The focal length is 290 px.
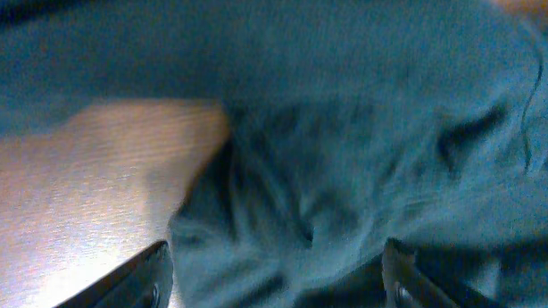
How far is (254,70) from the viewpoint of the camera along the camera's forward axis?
12.6 centimetres

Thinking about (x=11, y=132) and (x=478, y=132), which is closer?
(x=11, y=132)

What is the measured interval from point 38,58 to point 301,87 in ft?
0.343

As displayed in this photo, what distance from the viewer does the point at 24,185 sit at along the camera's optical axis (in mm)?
122

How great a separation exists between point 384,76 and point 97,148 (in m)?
0.129

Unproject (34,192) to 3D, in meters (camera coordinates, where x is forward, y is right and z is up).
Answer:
(0.123, -0.101, -0.016)

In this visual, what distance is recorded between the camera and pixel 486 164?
0.142 meters

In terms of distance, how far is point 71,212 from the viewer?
0.418ft

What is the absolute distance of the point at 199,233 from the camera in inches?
5.23

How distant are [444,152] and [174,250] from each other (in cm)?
13.8

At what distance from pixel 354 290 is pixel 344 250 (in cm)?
3.2

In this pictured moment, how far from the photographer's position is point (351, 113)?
0.436 ft

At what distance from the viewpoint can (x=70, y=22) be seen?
0.112 meters

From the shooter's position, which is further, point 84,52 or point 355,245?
point 355,245

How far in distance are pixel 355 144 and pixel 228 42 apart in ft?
0.240

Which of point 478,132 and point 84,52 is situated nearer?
point 84,52

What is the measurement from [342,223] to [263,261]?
4.2 cm

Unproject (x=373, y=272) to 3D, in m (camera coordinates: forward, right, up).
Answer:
(0.154, 0.053, -0.064)

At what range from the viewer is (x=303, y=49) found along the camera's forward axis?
126 millimetres

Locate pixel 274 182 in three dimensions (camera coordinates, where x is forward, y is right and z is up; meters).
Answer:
(0.134, 0.000, -0.013)

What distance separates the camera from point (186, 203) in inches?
5.19
